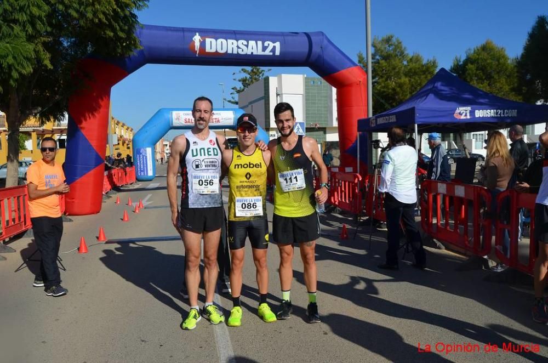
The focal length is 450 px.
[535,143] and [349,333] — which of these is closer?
[349,333]

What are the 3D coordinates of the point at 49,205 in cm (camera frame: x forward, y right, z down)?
(538, -267, 28)

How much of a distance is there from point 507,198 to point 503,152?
36.7 inches

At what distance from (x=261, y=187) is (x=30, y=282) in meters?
3.71

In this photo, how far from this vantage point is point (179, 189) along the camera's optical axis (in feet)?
62.3

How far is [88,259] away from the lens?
7.15m

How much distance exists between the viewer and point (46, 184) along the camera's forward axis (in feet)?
17.7

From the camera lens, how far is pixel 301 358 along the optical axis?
3.49 metres

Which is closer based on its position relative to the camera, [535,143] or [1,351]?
[1,351]

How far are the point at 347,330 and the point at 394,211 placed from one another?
2429mm

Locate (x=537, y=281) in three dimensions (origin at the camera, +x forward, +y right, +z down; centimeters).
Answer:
(407, 237, 89)

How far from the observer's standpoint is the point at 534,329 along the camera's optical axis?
12.9ft

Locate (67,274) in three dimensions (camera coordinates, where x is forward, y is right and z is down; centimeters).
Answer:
(622, -284, 128)

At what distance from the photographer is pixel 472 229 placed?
834cm

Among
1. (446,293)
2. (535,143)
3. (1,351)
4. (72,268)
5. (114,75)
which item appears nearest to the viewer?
(1,351)

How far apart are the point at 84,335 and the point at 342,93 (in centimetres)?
1204

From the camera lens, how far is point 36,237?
5.35m

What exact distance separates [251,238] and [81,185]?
9.13 meters

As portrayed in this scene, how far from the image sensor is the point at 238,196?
4145 millimetres

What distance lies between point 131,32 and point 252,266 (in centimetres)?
771

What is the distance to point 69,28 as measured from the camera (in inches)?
405

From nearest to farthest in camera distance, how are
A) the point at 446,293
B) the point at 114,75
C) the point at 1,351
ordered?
the point at 1,351 → the point at 446,293 → the point at 114,75
